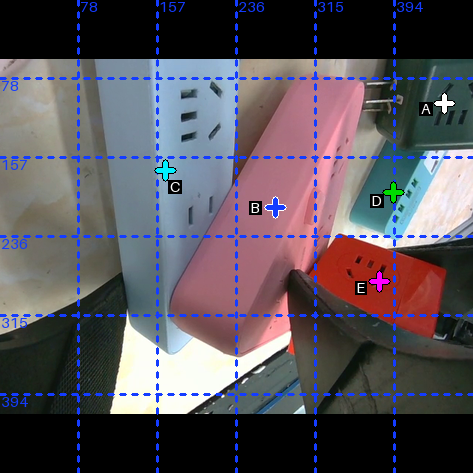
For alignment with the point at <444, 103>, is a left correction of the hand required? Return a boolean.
false
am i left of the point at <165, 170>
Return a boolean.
false
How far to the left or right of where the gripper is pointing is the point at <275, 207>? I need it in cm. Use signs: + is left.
-2.5
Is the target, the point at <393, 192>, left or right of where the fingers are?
right
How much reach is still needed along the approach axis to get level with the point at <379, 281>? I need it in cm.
0.6
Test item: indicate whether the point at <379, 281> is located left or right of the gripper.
right
